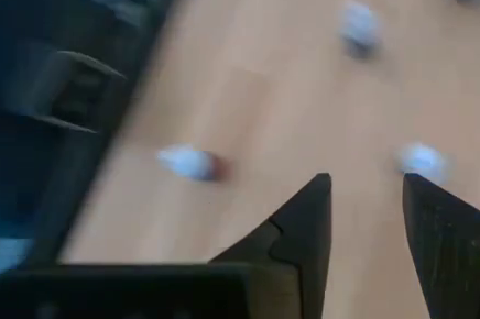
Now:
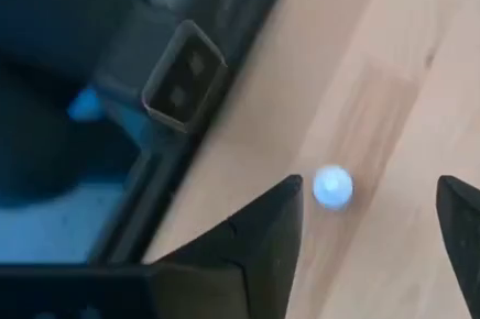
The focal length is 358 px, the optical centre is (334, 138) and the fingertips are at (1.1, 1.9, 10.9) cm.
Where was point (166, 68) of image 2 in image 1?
[61, 86]
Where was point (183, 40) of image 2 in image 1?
[68, 63]
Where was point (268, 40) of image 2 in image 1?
[160, 56]
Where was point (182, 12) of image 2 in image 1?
[67, 43]
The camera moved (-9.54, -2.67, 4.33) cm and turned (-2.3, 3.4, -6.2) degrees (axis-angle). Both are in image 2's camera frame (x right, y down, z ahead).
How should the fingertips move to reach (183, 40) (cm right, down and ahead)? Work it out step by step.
Same point in image 1: (68, 63)
Lens distortion: small
Without the rotation = (68, 63) rotated by (2.3, -3.4, 6.2) degrees = (41, 13)
Shift in x = 41 - 183 = -142 px
Pixels from centre = 41 - 334 = -293 px
Depth = (focal length × move right - pixels from centre × move ahead) / shift = (358 × (-9.54) - (-293) × 4.33) / (-142) = (-3415.32 - (-1268.69)) / (-142) = -2146.63 / (-142) = 15.1 cm
Right of the camera = (x - centre x) × depth / focal length = (183 - 334) × 15.1 / 358 = -6.4 cm
Down from the camera = (y - centre y) × depth / focal length = (40 - 138) × 15.1 / 358 = -4.1 cm
Offset = (right, down, depth) - fingertips = (-6.4, -4.1, 15.1) - (1.1, 1.9, 10.9) = (-7.5, -6.0, 4.2) cm
Between the fingers? no
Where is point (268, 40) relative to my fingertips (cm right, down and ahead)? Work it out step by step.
Same point in image 1: (160, 56)
Lens distortion: small
Without the rotation = (160, 56) rotated by (2.3, -3.4, 6.2) degrees = (142, 18)
Shift in x = 142 - 268 = -126 px
Pixels from centre = 142 - 334 = -192 px
Depth = (focal length × move right - pixels from centre × move ahead) / shift = (358 × (-9.54) - (-192) × 4.33) / (-126) = (-3415.32 - (-831.36)) / (-126) = -2583.96 / (-126) = 20.5 cm
Right of the camera = (x - centre x) × depth / focal length = (268 - 334) × 20.5 / 358 = -3.8 cm
Down from the camera = (y - centre y) × depth / focal length = (40 - 138) × 20.5 / 358 = -5.6 cm
Offset = (right, down, depth) - fingertips = (-3.8, -5.6, 20.5) - (1.1, 1.9, 10.9) = (-4.9, -7.5, 9.6) cm
Between the fingers? no
